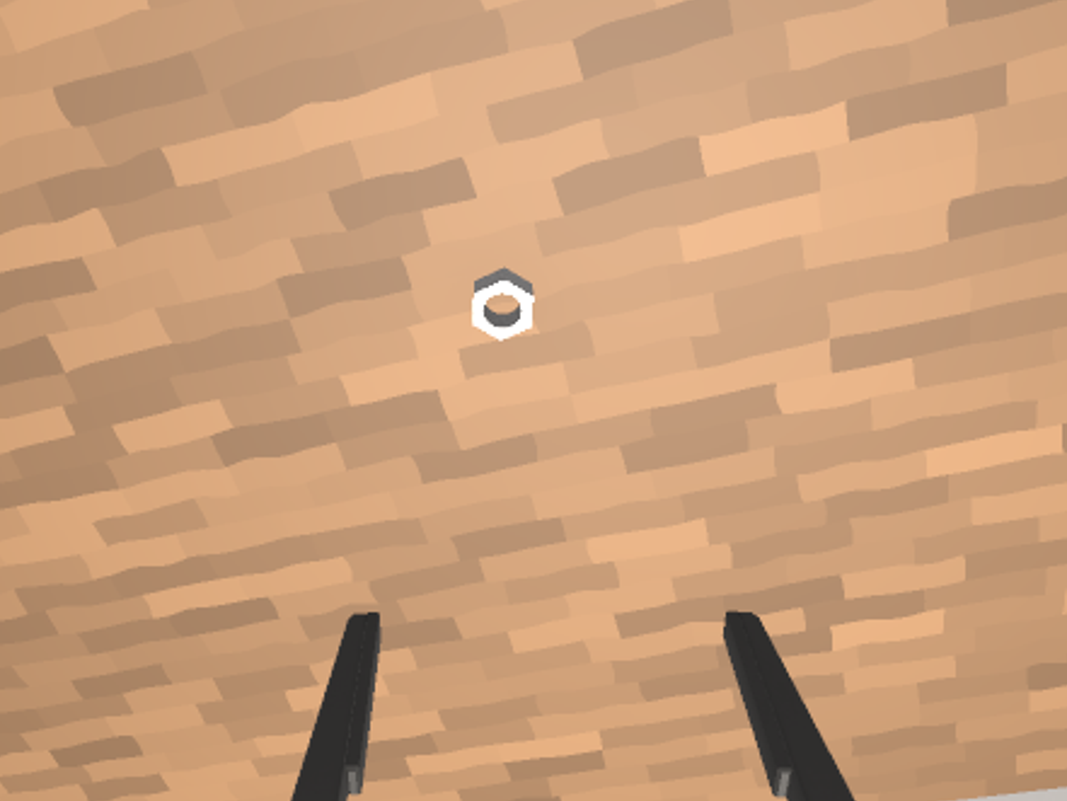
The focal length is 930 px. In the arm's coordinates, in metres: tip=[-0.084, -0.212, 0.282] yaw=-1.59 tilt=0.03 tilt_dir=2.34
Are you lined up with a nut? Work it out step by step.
Nut: pixel (497, 320)
Where the gripper would land: (522, 155)
Error right in the picture ~ -0.011 m
Error up in the picture ~ -0.072 m
Picture right, in the arm's axes = (cos(yaw), sin(yaw)) = (cos(-1.59), sin(-1.59)) = (-0.019, -1.000)
Picture up, in the arm's axes = (-sin(yaw), cos(yaw)) = (1.000, -0.019)
Move = error right * picture right + error up * picture up = -0.011 * (-0.019, -1.000) + (-0.072) * (1.000, -0.019) = (-0.072, 0.012) m
New position = tip + move = (-0.084, -0.212) + (-0.072, 0.012) = (-0.156, -0.200) m
Length of the move = sqrt((-0.072)**2 + 0.012**2) = 0.073 m
Lined up (within 0.02 m)? 0.073 >= 0.02, so no
